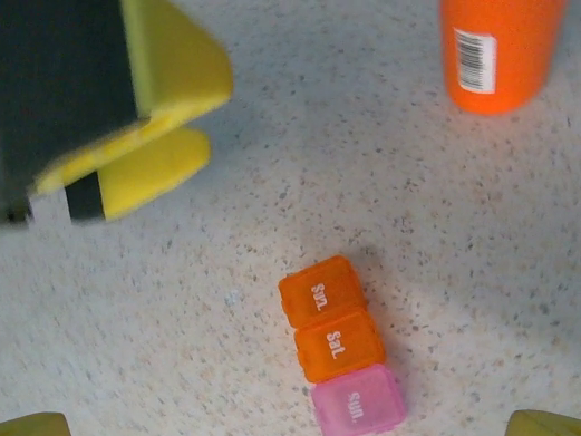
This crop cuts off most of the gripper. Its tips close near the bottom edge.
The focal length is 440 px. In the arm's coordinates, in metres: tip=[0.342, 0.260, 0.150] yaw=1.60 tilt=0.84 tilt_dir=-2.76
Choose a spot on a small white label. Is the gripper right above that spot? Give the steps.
Small white label: at (476, 49)
Going straight down, the gripper lands at: (379, 422)
Offset right in the image ≈ 0.062 m
Offset up in the image ≈ 0.155 m
Image right, in the arm's axes = (cos(yaw), sin(yaw)) = (cos(1.60), sin(1.60)) = (-0.029, 1.000)
Image up, in the arm's axes = (-sin(yaw), cos(yaw)) = (-1.000, -0.029)
Move = offset right × image right + offset up × image up = 0.062 × (-0.029, 1.000) + 0.155 × (-1.000, -0.029) = (-0.157, 0.058) m
New position = tip + move = (0.342, 0.260) + (-0.157, 0.058) = (0.185, 0.318) m
Length of the move = √((-0.157)² + 0.058²) = 0.167 m
Lined up (within 0.02 m)? 0.167 ≥ 0.02, so no
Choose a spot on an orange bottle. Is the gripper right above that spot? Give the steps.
Orange bottle: at (499, 41)
Going straight down, the gripper lands at: (379, 422)
Offset right in the image ≈ 0.069 m
Offset up in the image ≈ 0.151 m
Image right, in the arm's axes = (cos(yaw), sin(yaw)) = (cos(1.60), sin(1.60)) = (-0.029, 1.000)
Image up, in the arm's axes = (-sin(yaw), cos(yaw)) = (-1.000, -0.029)
Move = offset right × image right + offset up × image up = 0.069 × (-0.029, 1.000) + 0.151 × (-1.000, -0.029) = (-0.153, 0.065) m
New position = tip + move = (0.342, 0.260) + (-0.153, 0.065) = (0.189, 0.325) m
Length of the move = √((-0.153)² + 0.065²) = 0.166 m
Lined up (within 0.02 m)? 0.166 ≥ 0.02, so no
